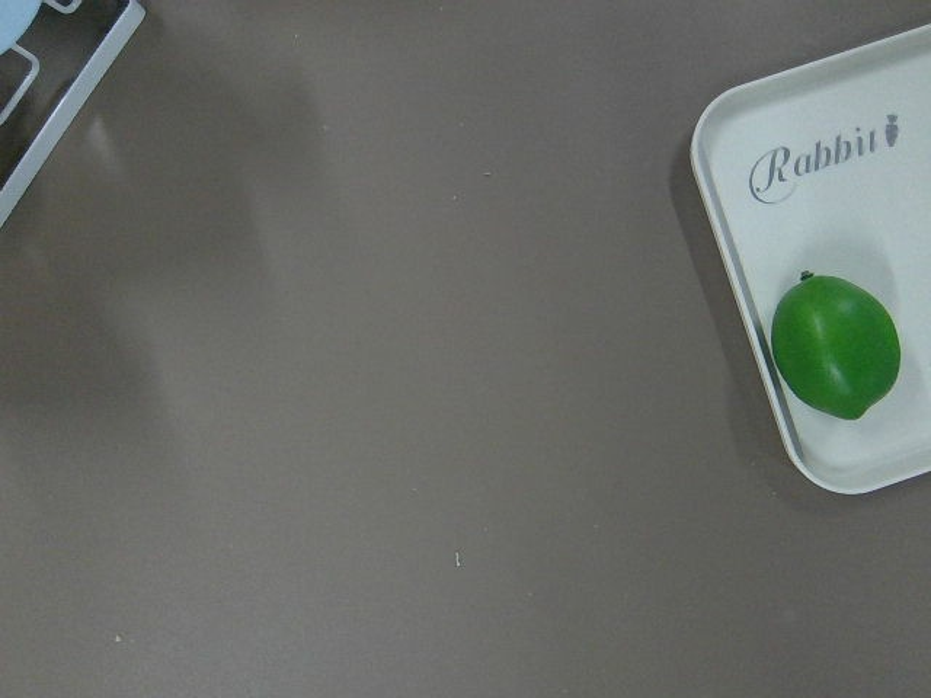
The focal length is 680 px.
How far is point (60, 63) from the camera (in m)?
0.36
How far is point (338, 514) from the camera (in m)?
0.36
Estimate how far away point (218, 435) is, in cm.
36.4
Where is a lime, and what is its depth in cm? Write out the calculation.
Location: (834, 346)
Edges: (799, 399), (869, 294)
Apparent size = √((869 − 799)² + (399 − 294)²) = 126 px
Physical size ≈ 5.9 cm
Distance = focal length × physical size / apparent size = 680 × 5.9 / 126 = 31.8 cm
